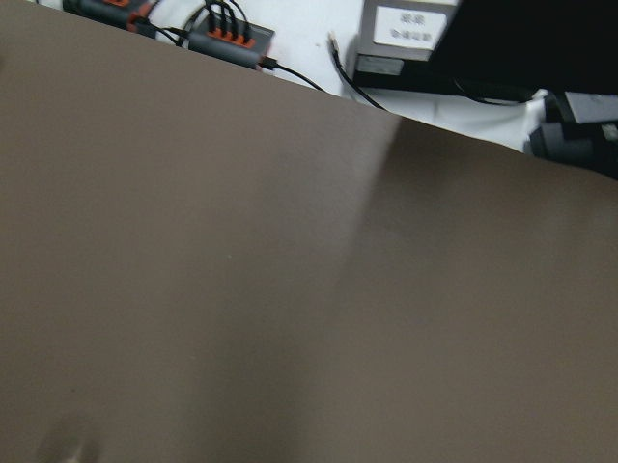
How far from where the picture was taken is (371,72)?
0.485 metres

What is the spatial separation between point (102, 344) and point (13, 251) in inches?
4.72

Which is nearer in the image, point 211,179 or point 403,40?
point 211,179

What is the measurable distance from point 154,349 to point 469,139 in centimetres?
35.0

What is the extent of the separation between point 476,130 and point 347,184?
6.53 inches

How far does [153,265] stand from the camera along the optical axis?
0.401 m

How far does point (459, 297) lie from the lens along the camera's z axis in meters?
0.401

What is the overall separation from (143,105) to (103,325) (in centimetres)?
20.8

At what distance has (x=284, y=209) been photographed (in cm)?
41.3

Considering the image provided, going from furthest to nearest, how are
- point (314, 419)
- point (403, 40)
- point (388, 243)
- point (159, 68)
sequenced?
point (403, 40), point (159, 68), point (388, 243), point (314, 419)

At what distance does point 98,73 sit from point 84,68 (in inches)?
0.57

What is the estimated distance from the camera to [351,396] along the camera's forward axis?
0.386m

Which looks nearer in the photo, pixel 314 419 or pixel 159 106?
pixel 314 419

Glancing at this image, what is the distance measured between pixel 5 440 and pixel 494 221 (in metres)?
0.466

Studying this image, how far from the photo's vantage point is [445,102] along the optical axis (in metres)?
0.487

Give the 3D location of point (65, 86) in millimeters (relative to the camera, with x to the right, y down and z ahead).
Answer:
(-237, -140, 432)

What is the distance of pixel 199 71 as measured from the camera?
43.8cm

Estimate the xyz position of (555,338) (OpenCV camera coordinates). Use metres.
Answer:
(0.218, 0.096, 0.396)

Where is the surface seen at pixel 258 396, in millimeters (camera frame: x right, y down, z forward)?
(-44, 143, 382)

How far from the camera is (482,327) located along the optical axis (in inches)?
15.62

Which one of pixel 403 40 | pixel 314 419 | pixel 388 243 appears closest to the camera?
pixel 314 419

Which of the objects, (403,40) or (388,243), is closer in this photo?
(388,243)

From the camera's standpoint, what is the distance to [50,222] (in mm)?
407
